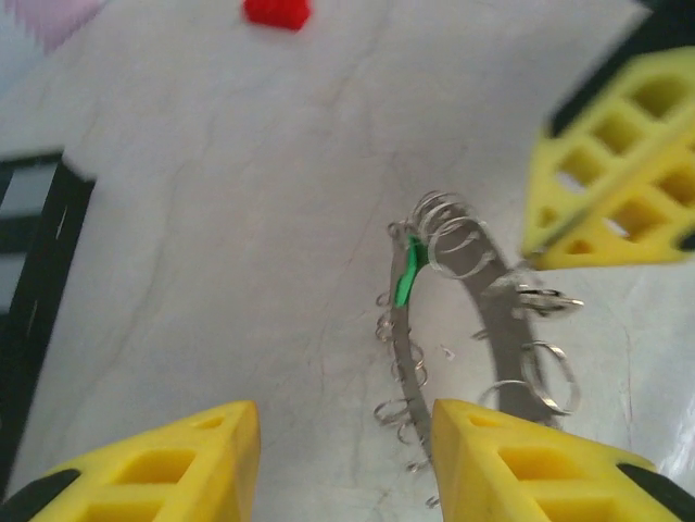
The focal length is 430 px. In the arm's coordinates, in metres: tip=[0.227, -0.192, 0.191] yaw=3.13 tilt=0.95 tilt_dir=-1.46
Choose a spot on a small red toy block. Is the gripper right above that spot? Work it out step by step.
Small red toy block: pixel (290, 15)
Where the gripper would land: (395, 462)
Offset right in the picture ~ -0.074 m
Offset up in the picture ~ 0.395 m
Picture right, in the arm's axes = (cos(yaw), sin(yaw)) = (cos(3.13), sin(3.13)) = (-1.000, 0.012)
Picture up, in the arm's axes = (-sin(yaw), cos(yaw)) = (-0.012, -1.000)
Move = offset right * picture right + offset up * picture up = -0.074 * (-1.000, 0.012) + 0.395 * (-0.012, -1.000) = (0.069, -0.396) m
Goal = tip + move = (0.227, -0.192) + (0.069, -0.396) = (0.296, -0.588) m
Length of the move = sqrt(0.069**2 + (-0.396)**2) = 0.402 m
Lined up (within 0.02 m)? 0.402 >= 0.02, so no
